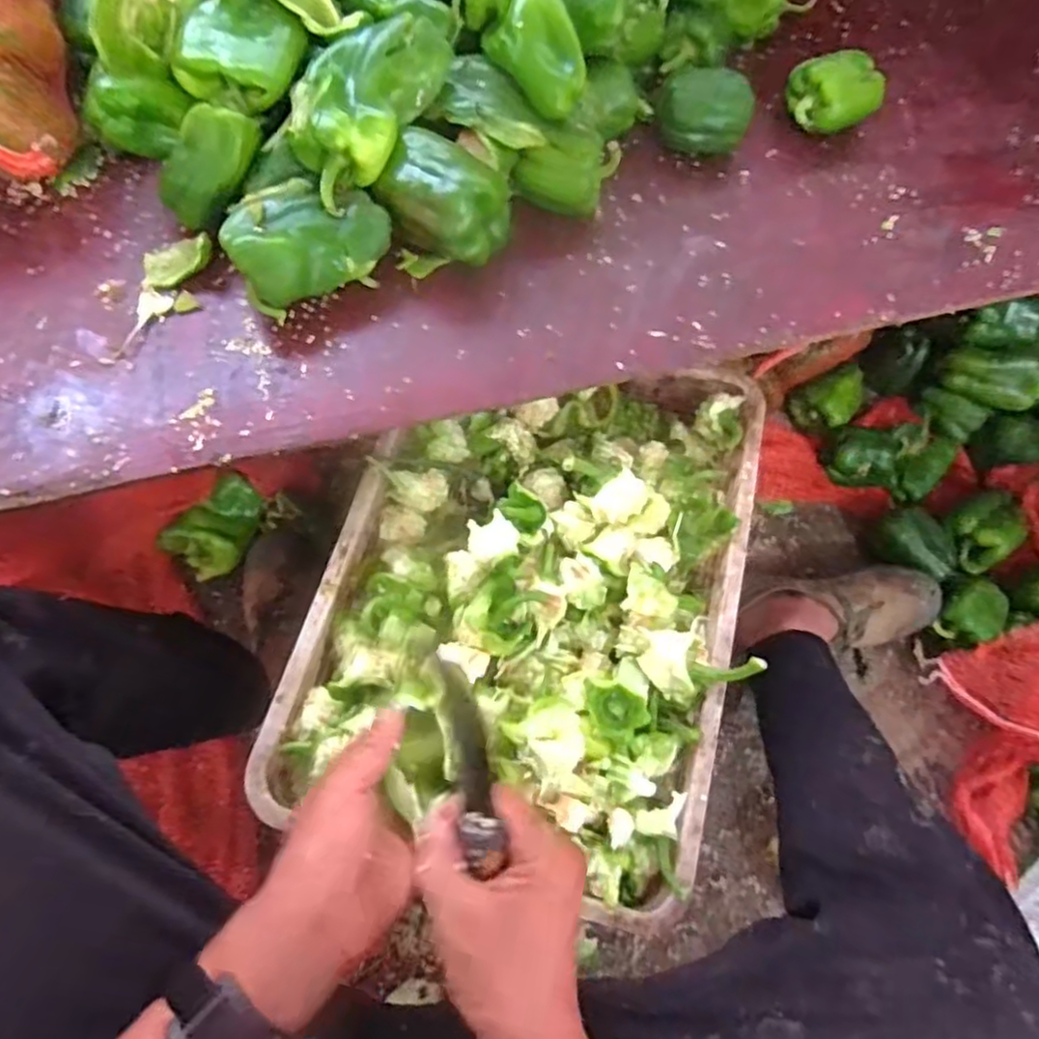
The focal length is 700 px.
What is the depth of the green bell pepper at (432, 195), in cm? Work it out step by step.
Opposite edges: (383, 171), (508, 238)
Real size ~ 12.9 cm
Size in pixels = sqrt((508 - 383)**2 + (238 - 171)**2) = 142 px
Distance from the camera = focal length * real size / size in pixels = 700 * 12.9 / 142 = 63.6 cm
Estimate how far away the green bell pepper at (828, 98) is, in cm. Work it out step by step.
Opposite edges: (783, 92), (885, 92)
Real size ~ 10.8 cm
Size in pixels = 885 - 783 = 102 px
Distance from the camera = focal length * real size / size in pixels = 700 * 10.8 / 102 = 74.1 cm
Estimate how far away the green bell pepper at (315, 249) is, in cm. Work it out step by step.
Opposite edges: (235, 269), (384, 209)
Real size ~ 14.3 cm
Size in pixels = sqrt((384 - 235)**2 + (269 - 209)**2) = 161 px
Distance from the camera = focal length * real size / size in pixels = 700 * 14.3 / 161 = 62.2 cm
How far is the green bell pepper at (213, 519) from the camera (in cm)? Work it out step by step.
Opposite edges: (168, 555), (248, 479)
Real size ~ 14.3 cm
Size in pixels = sqrt((248 - 168)**2 + (555 - 479)**2) = 110 px
Distance from the camera = focal length * real size / size in pixels = 700 * 14.3 / 110 = 91.0 cm
